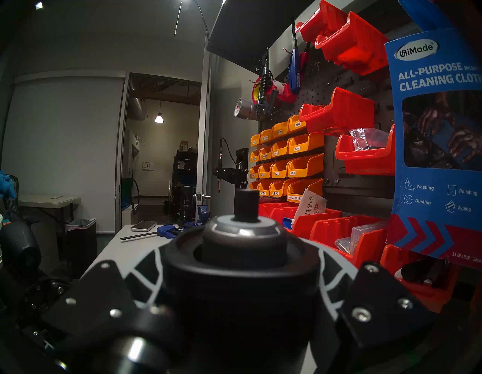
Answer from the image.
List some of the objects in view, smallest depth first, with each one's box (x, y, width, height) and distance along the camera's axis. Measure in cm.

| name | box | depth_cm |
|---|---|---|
| red plastic bin | [335, 125, 60, 51] | 24.8 |
| red plastic bin | [309, 215, 78, 53] | 26.0 |
| red plastic bin | [315, 11, 74, 65] | 29.8 |
| clear plastic bag | [350, 128, 39, 23] | 30.6 |
| red plastic bin | [299, 87, 76, 48] | 35.0 |
| red plastic bin | [296, 0, 51, 44] | 35.0 |
| red plastic bin | [270, 207, 72, 32] | 40.2 |
| red plastic bin | [258, 202, 40, 16] | 55.0 |
| orange plastic bin | [287, 153, 37, 25] | 59.5 |
| orange plastic bin | [288, 133, 36, 21] | 59.6 |
| orange plastic bin | [286, 179, 37, 24] | 59.6 |
| orange plastic bin | [270, 178, 29, 19] | 67.2 |
| orange plastic bin | [272, 140, 16, 18] | 69.3 |
| blue handled tool | [120, 225, 59, 16] | 70.0 |
| smartphone | [130, 221, 27, 11] | 76.5 |
| orange plastic bin | [259, 146, 13, 15] | 78.1 |
| black trash can | [66, 218, 31, 61] | 172.4 |

